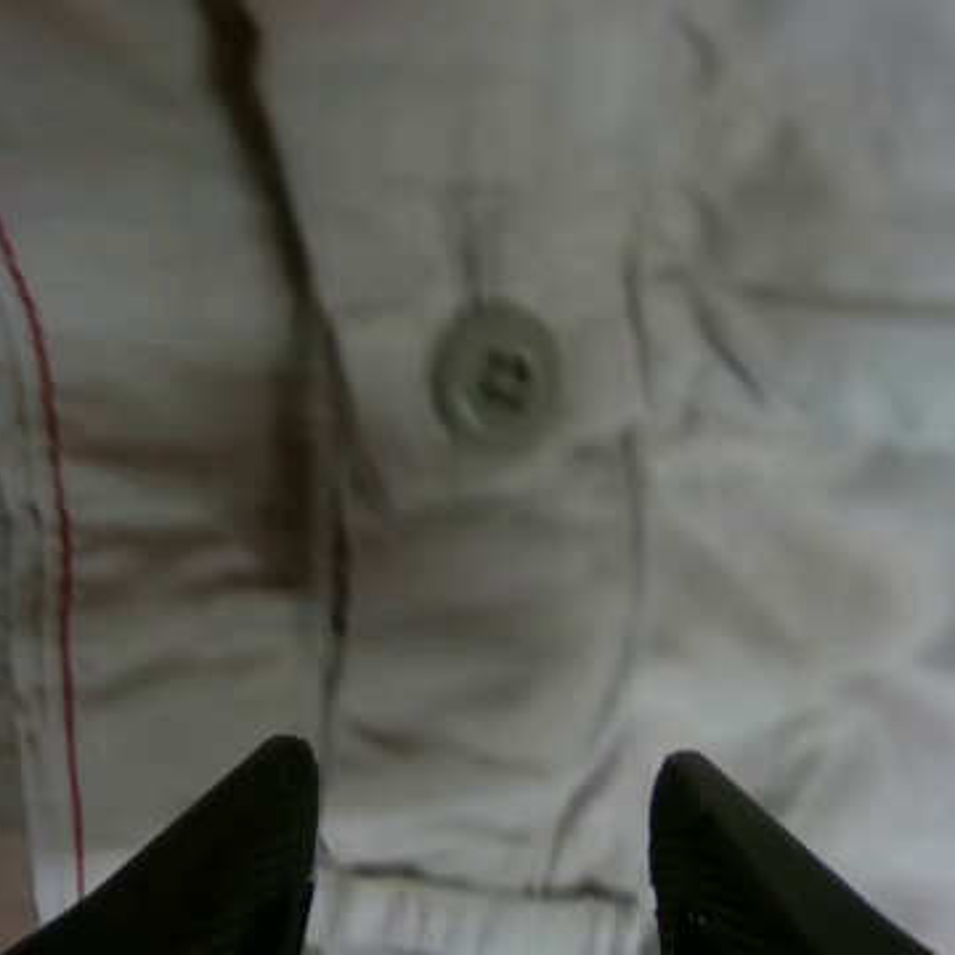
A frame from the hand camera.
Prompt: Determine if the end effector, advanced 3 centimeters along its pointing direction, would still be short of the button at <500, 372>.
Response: Yes.

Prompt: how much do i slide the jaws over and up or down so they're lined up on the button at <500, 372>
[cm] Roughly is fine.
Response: Right: 0 centimeters; up: 3 centimeters.

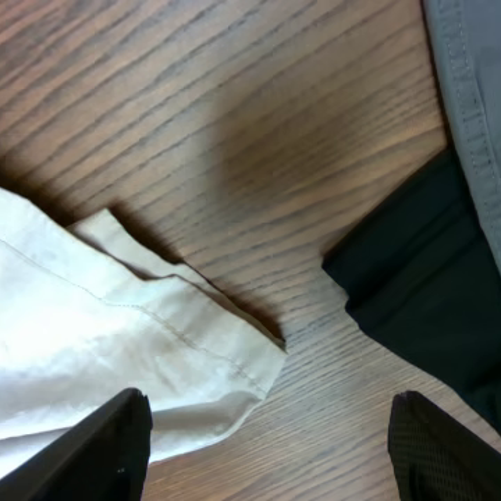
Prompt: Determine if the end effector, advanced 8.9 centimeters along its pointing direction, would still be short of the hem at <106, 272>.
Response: Yes.

